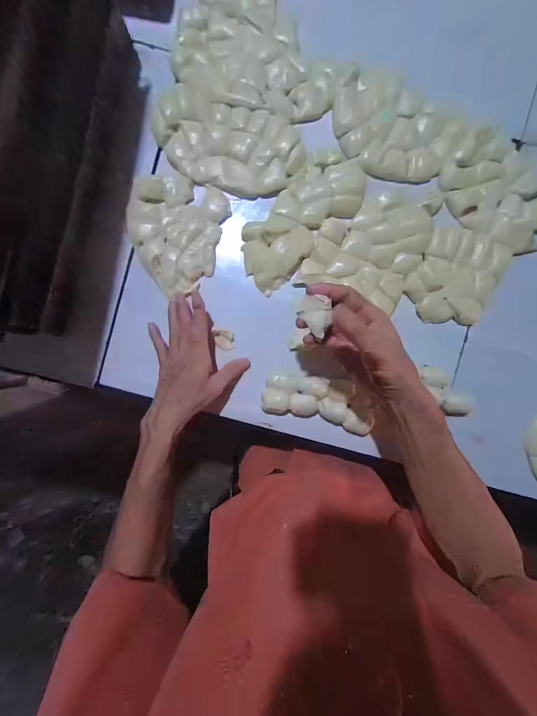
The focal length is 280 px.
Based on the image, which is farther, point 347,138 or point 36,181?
point 347,138

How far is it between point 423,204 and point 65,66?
45.8 centimetres

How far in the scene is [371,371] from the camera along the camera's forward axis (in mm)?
280

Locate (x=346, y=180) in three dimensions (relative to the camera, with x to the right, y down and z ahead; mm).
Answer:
(109, -248, 397)

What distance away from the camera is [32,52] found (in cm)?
27.6

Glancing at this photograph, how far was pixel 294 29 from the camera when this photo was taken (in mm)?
402

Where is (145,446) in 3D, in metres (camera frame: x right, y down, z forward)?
(-0.144, 0.103, 0.333)

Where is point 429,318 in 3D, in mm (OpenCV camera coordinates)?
(230, -57, 406)

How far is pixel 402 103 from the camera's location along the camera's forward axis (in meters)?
0.398

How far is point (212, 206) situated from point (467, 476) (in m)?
0.460

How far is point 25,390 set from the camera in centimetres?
34.3

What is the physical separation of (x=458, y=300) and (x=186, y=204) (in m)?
0.407

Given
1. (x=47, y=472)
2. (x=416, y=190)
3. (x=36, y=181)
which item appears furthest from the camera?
(x=416, y=190)

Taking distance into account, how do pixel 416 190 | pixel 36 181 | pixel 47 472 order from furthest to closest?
1. pixel 416 190
2. pixel 47 472
3. pixel 36 181

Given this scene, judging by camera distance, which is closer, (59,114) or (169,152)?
(59,114)

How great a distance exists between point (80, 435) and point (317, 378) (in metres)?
0.350

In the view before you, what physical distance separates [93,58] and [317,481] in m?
0.598

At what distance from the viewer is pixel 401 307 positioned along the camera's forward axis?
1.730 ft

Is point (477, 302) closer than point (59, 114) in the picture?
No

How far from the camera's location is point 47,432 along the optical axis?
368mm

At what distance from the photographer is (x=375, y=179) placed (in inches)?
15.88

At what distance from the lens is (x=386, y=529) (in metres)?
0.321

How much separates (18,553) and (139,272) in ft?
1.207
